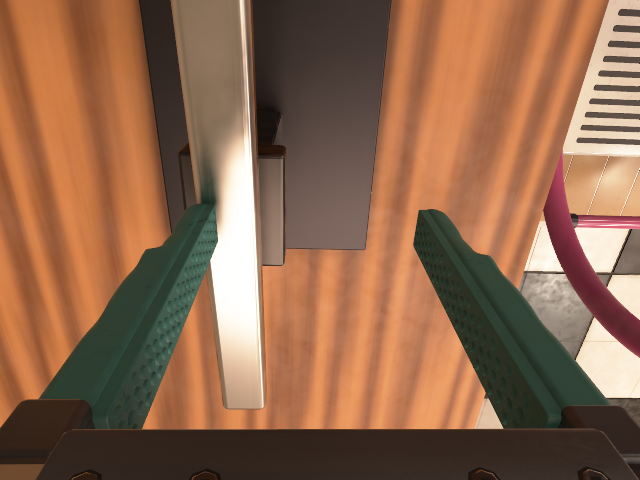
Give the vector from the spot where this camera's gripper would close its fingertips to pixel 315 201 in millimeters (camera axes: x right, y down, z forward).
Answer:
(-3, -30, 215)

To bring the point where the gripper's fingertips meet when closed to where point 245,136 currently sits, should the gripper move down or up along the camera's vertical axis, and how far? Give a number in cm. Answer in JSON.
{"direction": "up", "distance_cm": 3.1}

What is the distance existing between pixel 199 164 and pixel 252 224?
32mm

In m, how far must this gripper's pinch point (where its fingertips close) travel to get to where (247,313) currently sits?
0.058

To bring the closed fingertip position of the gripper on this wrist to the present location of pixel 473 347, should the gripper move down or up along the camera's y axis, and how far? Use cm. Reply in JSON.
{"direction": "down", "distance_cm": 3.5}

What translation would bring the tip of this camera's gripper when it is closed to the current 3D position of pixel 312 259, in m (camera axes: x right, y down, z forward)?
(-0.007, 0.027, 0.265)

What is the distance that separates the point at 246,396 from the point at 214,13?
0.185 m

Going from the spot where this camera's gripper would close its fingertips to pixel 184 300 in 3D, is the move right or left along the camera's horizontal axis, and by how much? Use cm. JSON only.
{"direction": "left", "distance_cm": 3.9}

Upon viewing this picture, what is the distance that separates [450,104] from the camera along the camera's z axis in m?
0.364

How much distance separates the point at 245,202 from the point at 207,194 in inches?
0.59

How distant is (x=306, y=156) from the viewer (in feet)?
1.193

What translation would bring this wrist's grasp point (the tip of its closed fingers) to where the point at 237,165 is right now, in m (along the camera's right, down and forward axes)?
(-0.030, -0.022, -0.014)

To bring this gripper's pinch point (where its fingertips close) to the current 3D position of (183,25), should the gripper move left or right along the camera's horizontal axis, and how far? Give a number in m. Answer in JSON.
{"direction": "left", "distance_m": 0.042}

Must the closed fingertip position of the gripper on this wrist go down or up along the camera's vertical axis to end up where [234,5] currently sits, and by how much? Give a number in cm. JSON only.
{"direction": "up", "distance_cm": 6.6}

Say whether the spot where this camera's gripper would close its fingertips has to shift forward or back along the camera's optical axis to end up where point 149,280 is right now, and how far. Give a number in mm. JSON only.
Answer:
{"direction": "back", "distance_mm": 57}

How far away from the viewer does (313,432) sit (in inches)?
2.37

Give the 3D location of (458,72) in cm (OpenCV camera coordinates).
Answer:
(11.9, -14.4, 35.2)

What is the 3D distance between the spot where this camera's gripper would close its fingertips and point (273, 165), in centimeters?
3.2

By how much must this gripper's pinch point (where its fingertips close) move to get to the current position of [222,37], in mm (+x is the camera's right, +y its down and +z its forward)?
(-30, -59, -37)

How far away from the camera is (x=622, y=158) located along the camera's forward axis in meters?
1.029
